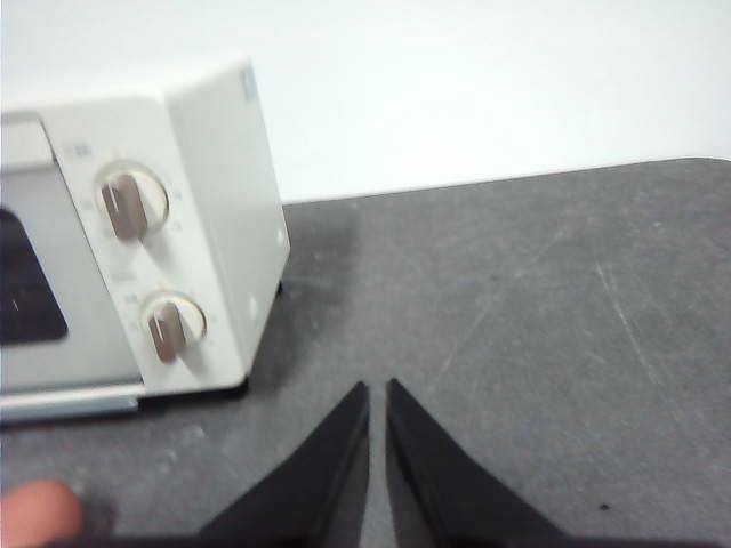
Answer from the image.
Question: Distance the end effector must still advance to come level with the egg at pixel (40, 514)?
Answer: It's 81 millimetres.

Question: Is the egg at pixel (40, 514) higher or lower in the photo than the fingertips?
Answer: The egg at pixel (40, 514) is lower in the photo.

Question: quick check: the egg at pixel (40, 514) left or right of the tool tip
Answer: Going by the photo, left.

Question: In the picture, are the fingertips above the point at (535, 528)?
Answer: Yes.

